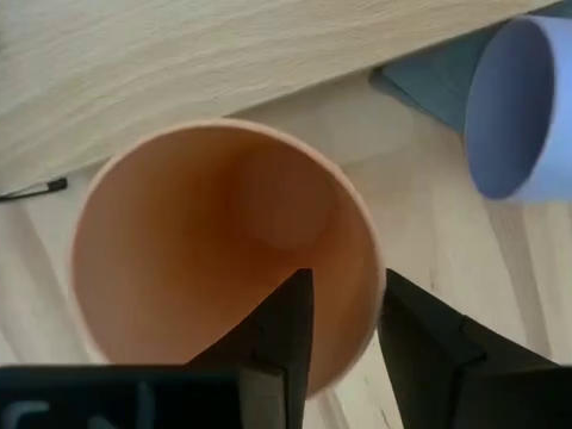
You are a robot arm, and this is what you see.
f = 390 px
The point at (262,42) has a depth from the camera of 16.3 centimeters.
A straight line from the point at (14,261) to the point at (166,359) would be 18.8 centimeters long.
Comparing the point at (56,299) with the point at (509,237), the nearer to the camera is the point at (509,237).
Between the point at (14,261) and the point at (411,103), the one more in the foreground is the point at (411,103).
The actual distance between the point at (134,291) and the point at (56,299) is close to 16.6 centimeters.
